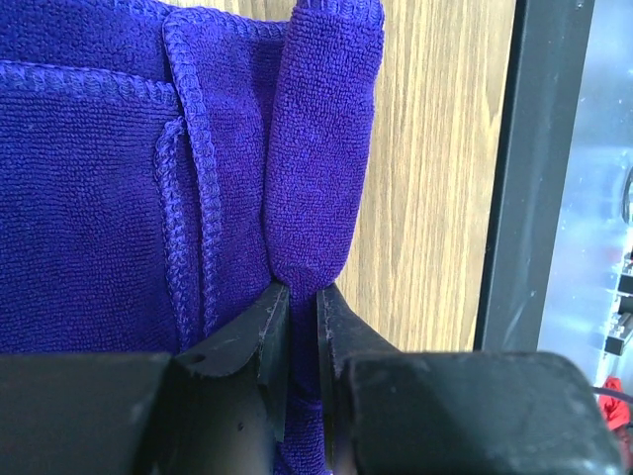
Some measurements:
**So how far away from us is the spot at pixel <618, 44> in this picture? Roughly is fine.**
0.38 meters or so.

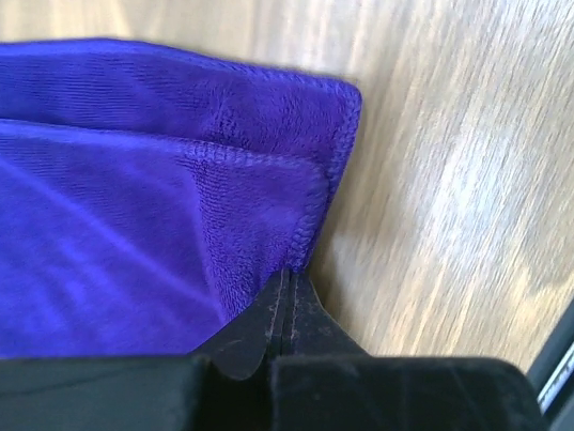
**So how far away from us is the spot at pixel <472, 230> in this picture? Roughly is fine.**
0.15 meters or so.

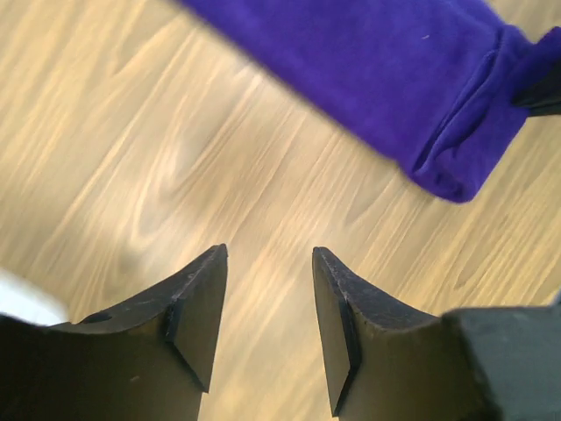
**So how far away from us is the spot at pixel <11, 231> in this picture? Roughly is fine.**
0.26 meters or so.

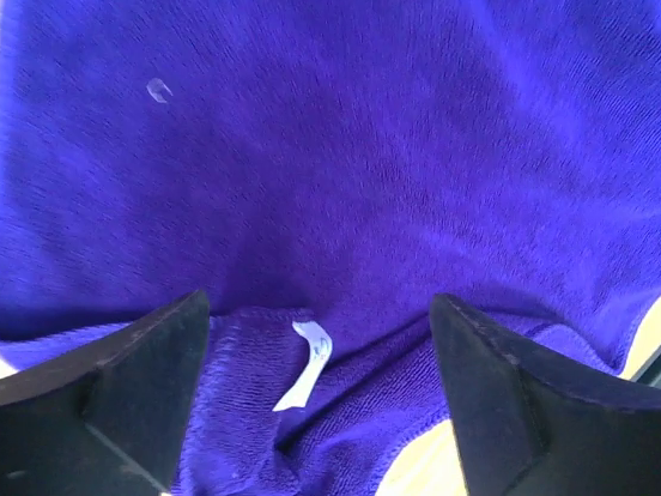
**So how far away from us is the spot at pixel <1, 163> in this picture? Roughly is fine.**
0.15 meters or so.

